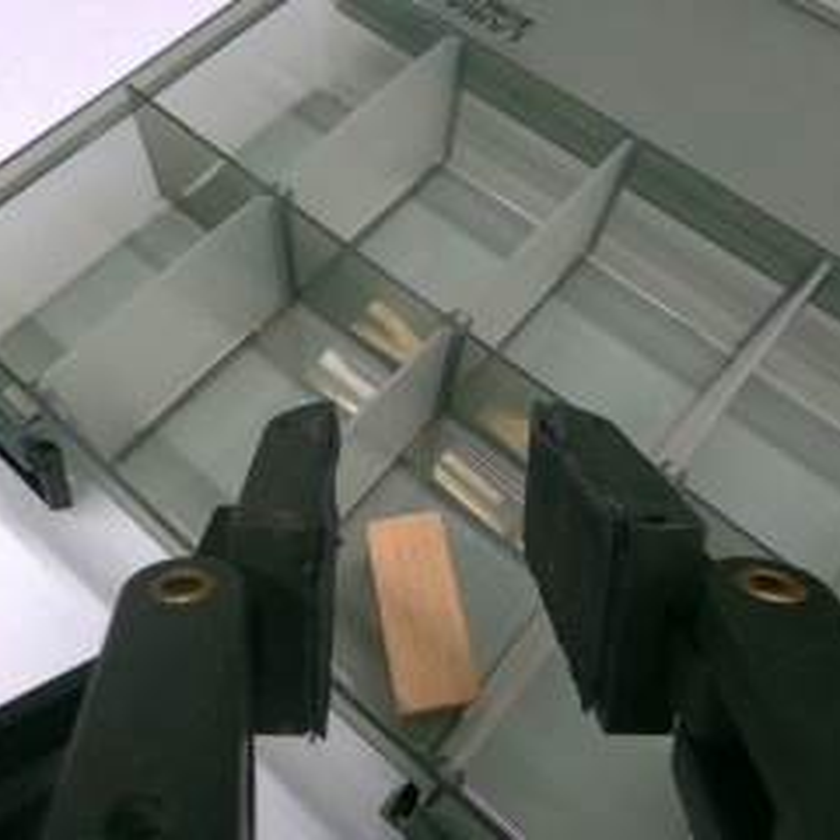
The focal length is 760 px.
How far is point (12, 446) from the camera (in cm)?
14.9
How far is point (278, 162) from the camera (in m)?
0.216
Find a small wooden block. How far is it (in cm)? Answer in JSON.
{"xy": [418, 607], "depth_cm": 13.7}
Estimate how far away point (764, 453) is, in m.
0.179
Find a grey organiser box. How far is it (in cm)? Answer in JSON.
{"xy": [722, 218], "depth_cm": 16.6}
